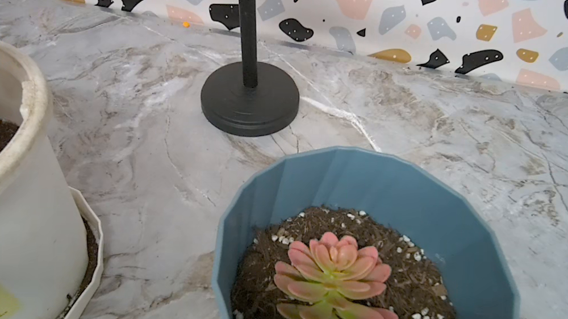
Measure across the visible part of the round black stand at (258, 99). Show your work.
Physical size ≈ 10.6 cm
Opposite edges: (201, 99), (298, 99)
Size in the image = 298 - 201 = 97 px
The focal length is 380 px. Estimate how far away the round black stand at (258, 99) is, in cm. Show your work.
Depth = focal length * physical size / size in the image = 380 * 10.6 / 97 = 41.5 cm
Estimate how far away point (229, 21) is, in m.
0.550
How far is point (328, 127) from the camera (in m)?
0.419
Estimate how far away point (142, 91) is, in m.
0.442
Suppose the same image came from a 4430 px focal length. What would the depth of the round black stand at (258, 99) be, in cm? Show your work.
Depth = focal length * physical size / size in the image = 4430 * 10.6 / 97 = 484.1 cm
